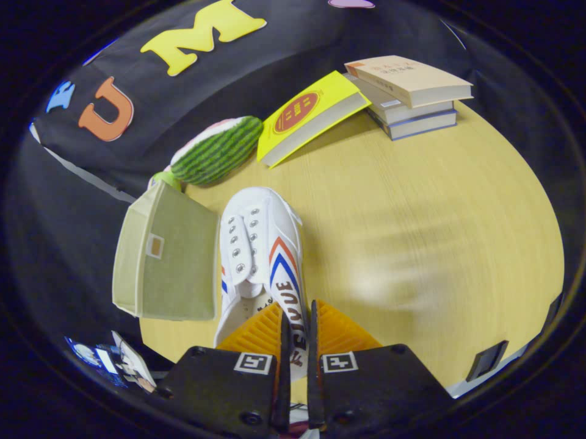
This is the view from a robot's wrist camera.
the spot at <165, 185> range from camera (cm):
31.5
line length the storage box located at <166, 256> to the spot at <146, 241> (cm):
4.8
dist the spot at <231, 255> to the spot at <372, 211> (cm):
21.3
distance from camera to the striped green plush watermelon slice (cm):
39.7
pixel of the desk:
<420, 244>
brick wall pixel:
not in view
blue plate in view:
no
